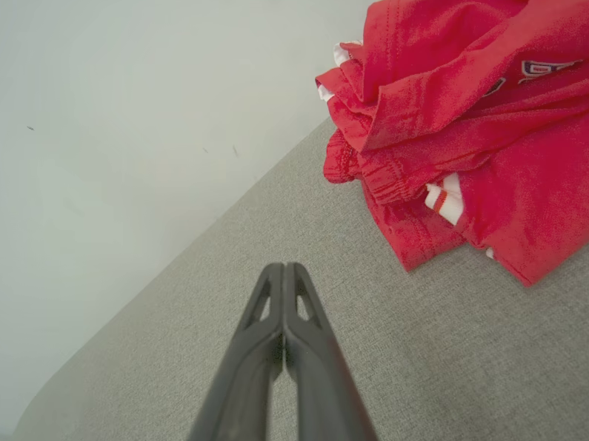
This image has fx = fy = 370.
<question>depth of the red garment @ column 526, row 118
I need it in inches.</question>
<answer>It's roughly 6.4 in from the lens.</answer>
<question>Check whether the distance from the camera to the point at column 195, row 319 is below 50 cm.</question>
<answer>Yes.</answer>
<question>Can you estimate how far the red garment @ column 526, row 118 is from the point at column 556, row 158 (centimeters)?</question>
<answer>Straight line: 2.3 cm.</answer>
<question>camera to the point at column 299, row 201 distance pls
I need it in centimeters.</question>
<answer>I'd say 31.8 cm.</answer>
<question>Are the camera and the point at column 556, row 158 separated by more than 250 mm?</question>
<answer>No.</answer>
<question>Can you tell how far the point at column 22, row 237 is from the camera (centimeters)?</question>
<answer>The point at column 22, row 237 sits about 60.5 cm away.</answer>
